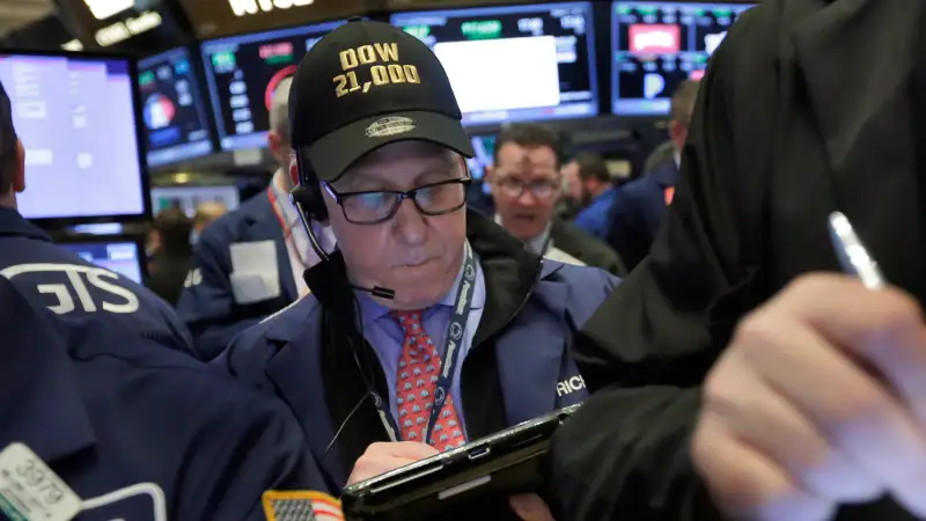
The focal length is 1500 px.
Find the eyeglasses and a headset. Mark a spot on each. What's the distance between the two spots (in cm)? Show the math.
Eyeglasses: at (394, 199), depth ≈ 155.9 cm
Headset: at (333, 281), depth ≈ 160.5 cm
Offset in the image plane ≈ 10.9 cm
Depth offset = 160.5 − 155.9 = 4.6 cm
Straight-line distance = √(offset in the image plane² + depth offset²) = √(10.9² + 4.6²) = 11.8 cm
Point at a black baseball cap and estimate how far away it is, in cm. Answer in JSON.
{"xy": [370, 97], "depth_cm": 158.0}
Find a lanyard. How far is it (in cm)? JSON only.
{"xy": [449, 347], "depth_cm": 155.1}
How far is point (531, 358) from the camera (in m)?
1.547
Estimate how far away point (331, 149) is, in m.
1.565
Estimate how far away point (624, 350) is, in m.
1.063
